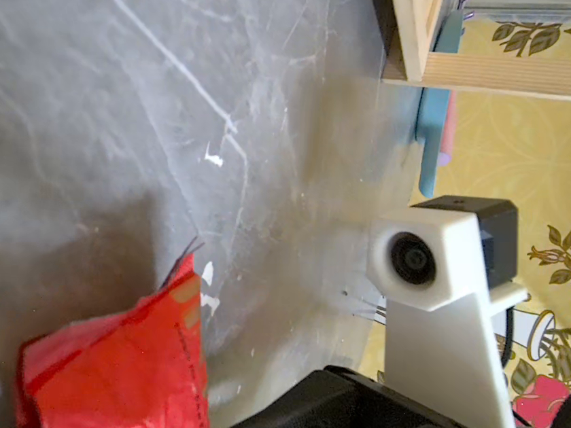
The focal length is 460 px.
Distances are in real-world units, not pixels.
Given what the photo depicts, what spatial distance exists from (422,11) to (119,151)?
0.239 meters

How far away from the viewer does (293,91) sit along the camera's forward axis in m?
0.196

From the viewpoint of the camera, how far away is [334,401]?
0.202 metres

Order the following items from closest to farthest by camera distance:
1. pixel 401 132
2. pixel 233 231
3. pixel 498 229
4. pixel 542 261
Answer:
pixel 233 231, pixel 498 229, pixel 401 132, pixel 542 261

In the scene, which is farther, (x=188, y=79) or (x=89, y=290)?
(x=188, y=79)

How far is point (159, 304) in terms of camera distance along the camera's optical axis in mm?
106

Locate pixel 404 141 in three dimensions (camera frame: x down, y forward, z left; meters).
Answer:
(-0.072, 0.544, -0.115)

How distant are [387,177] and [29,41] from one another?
1.494 feet

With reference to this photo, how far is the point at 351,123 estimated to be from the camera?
0.305 metres

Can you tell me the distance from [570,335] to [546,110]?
0.295 meters

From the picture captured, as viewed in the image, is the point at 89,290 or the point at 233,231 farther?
the point at 233,231

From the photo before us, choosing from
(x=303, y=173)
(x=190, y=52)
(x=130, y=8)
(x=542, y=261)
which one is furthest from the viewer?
(x=542, y=261)

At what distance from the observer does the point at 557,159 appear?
2.562 ft

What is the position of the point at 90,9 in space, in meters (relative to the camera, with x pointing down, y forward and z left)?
(-0.037, 0.081, 0.037)

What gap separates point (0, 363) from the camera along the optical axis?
7.8cm

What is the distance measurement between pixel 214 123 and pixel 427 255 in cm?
10.0

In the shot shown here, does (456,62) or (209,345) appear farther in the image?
(456,62)

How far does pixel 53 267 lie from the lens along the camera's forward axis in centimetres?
8.6

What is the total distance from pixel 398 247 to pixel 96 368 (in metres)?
0.139

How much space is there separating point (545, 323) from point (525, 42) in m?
0.386

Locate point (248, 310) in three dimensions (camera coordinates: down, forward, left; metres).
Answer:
(0.041, 0.209, 0.018)

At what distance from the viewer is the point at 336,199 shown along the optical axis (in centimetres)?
31.6

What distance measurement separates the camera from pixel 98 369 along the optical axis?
3.46 inches
